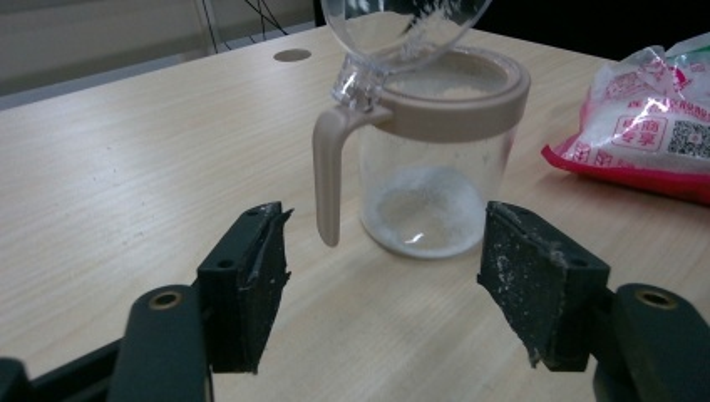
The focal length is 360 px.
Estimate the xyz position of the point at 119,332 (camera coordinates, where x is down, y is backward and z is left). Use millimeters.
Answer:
(62, -168, 109)

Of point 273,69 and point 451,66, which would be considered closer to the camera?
point 451,66

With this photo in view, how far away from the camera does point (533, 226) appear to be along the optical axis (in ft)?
0.271

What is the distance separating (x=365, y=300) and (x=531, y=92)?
296 millimetres

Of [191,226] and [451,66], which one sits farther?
[191,226]

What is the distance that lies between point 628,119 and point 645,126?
0.033 feet

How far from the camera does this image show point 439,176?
16.2cm

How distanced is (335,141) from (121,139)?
257 millimetres

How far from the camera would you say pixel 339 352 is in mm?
158

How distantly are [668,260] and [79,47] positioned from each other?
1.552 meters

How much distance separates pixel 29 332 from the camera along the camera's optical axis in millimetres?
169

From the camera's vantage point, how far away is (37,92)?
3.944 feet

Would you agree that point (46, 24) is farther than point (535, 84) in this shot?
Yes

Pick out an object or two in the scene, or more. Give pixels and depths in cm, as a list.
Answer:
- beige spoon handle (330, 178): 15.2 cm

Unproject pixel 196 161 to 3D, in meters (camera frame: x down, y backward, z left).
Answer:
(-0.030, -0.280, 0.121)

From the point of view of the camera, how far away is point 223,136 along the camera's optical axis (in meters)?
0.308

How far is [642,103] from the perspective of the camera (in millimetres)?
230

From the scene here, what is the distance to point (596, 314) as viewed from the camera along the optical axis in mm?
67
